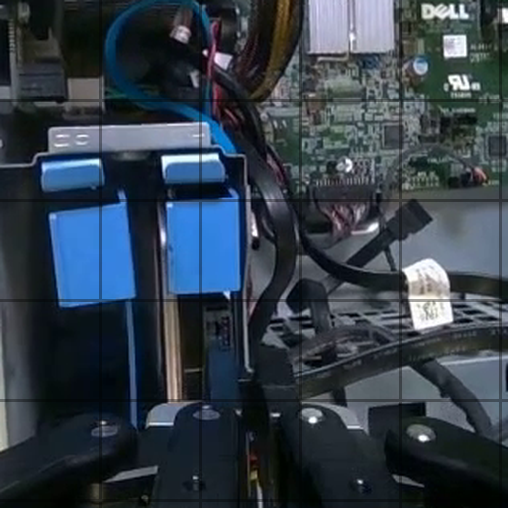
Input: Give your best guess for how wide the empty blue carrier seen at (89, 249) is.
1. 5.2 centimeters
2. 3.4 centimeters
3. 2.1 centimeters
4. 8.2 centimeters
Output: 3
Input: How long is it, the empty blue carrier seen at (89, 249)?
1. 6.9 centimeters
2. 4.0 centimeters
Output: 2
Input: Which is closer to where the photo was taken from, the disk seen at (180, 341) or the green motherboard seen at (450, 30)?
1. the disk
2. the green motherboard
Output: 1
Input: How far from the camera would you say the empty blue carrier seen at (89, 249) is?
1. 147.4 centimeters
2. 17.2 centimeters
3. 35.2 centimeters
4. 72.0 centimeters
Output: 2
